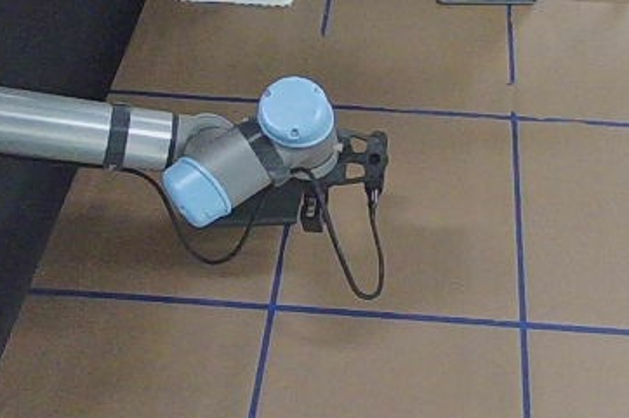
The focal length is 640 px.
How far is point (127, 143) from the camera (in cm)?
74.6
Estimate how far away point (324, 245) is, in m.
1.081
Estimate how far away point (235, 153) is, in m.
0.676
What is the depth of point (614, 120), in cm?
123.1
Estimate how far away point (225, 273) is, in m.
1.058
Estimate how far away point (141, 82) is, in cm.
128.1
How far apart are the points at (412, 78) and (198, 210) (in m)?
0.696
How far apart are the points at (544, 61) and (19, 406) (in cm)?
108.5
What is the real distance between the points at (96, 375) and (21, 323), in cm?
15.7
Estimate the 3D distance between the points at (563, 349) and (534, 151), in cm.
36.3
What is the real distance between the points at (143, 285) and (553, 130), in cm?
77.6
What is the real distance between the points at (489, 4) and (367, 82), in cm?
34.2
